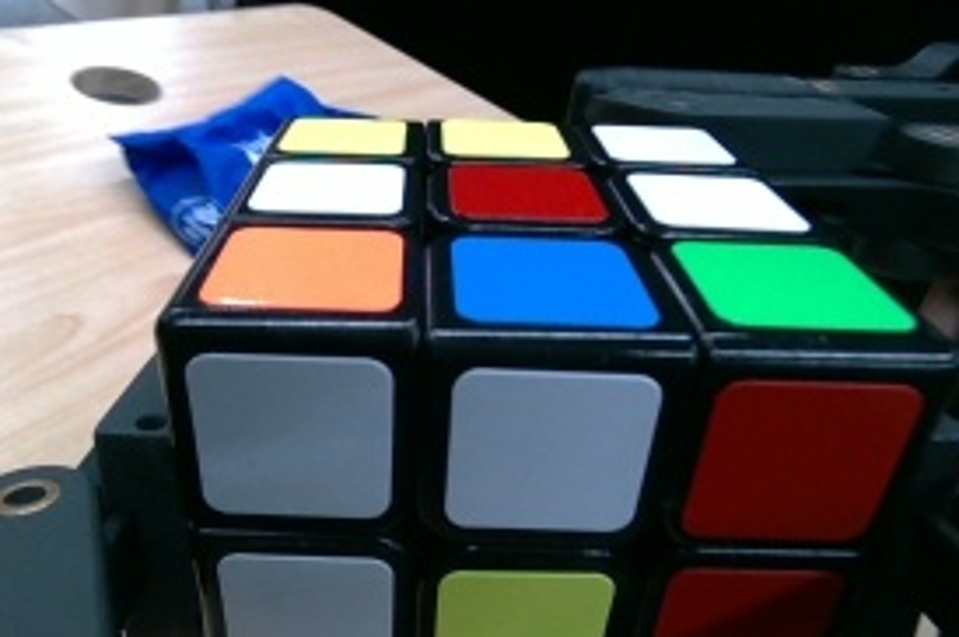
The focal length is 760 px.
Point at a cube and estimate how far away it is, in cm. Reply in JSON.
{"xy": [526, 428], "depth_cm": 6.4}
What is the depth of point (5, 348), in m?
0.266
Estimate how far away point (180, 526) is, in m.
0.077
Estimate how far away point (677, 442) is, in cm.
6.4
